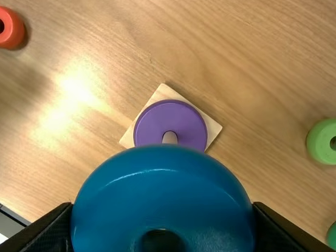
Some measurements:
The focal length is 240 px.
- camera distance: the peg at (170, 137) less than point (98, 22)? Reply YES or NO.
= YES.
- Does the camera see point (202, 240) at a greater distance than point (9, 69)? Reply YES or NO.
= NO.
- How far does the camera sit from point (284, 127)? (in meters) Leave out the unit.
= 0.281
